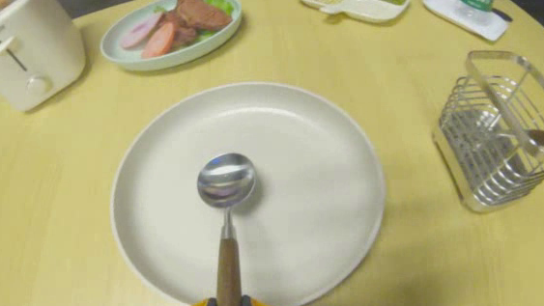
Please tell me the depth of the round yellow table at (x=33, y=230) as seen from the camera.
Answer: about 249 mm
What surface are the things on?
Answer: They are on a light yellowish wooden table.
For this image, determine the depth of the cream toaster at (x=23, y=44).
Answer: about 290 mm
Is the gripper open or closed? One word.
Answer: Closed
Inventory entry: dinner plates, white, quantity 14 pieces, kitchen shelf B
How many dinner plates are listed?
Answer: 14 pieces
Let me know the depth of the spot at (x=264, y=247).
Answer: about 224 mm
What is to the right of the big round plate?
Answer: a metal wire basket
